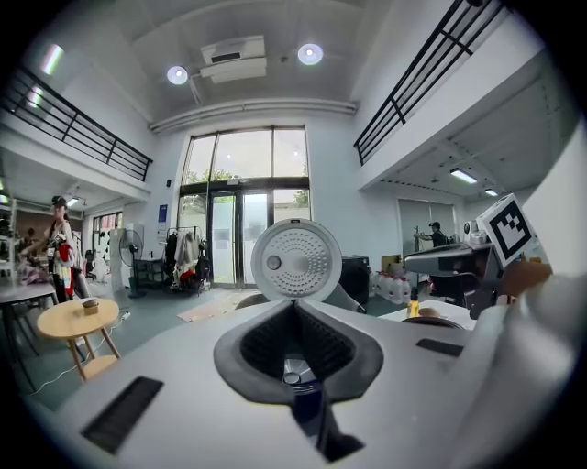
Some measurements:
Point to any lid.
[295, 260]
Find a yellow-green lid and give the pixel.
I don't see any yellow-green lid in this image.
